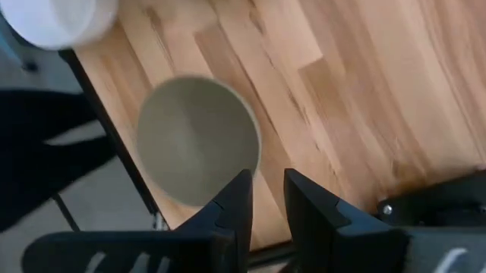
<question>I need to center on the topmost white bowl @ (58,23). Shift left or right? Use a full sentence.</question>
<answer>Relative to my fingers, the topmost white bowl @ (58,23) is on my left.</answer>
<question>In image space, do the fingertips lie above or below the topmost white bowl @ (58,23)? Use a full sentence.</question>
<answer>The fingertips appear below the topmost white bowl @ (58,23) in the image.</answer>
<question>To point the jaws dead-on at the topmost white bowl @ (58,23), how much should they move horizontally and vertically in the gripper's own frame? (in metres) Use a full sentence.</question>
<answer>The sideways and vertical offset from the gripper's axis to the topmost white bowl @ (58,23) is 0.271 m left and 0.085 m up.</answer>
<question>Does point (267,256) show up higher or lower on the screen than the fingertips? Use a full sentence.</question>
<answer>Point (267,256) is lower in the camera image.</answer>
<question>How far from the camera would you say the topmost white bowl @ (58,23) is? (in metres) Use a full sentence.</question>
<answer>Judging by eye, the topmost white bowl @ (58,23) is 0.336 m from the camera.</answer>
